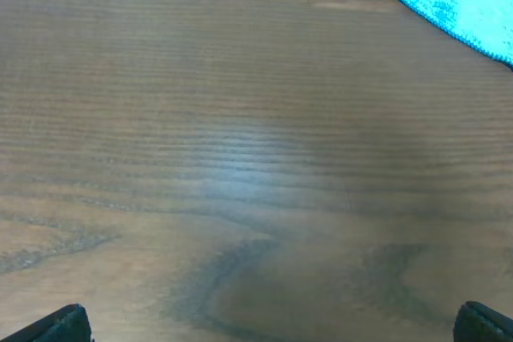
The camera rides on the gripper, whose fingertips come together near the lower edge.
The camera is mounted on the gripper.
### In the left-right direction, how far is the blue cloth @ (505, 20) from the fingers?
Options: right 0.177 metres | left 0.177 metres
right 0.177 metres

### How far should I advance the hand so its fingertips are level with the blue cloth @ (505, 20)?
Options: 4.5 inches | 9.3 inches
9.3 inches

